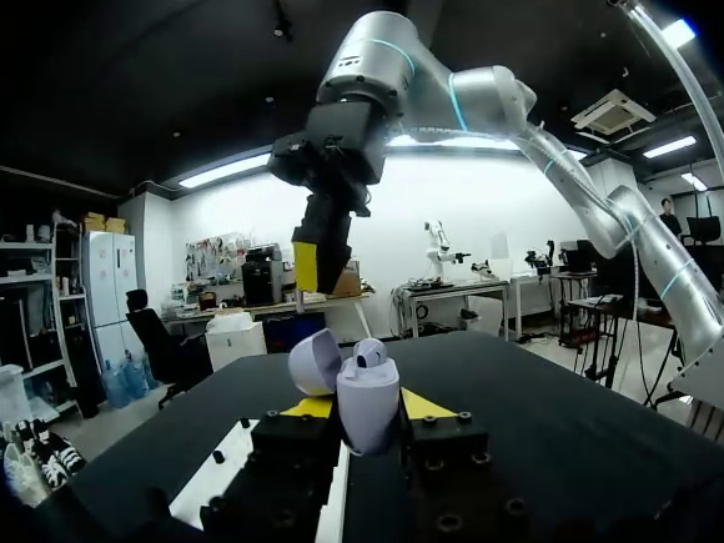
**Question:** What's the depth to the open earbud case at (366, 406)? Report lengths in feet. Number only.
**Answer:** 0.3

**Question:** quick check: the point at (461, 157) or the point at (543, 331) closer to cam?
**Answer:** point at (543, 331)

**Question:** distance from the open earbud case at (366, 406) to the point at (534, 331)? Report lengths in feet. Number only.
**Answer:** 11.5

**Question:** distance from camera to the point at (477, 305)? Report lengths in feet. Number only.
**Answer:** 9.2

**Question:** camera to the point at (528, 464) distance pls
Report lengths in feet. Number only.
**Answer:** 0.5

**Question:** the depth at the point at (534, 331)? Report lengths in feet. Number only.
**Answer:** 9.0

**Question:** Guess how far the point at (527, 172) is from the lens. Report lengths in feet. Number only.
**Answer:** 10.2

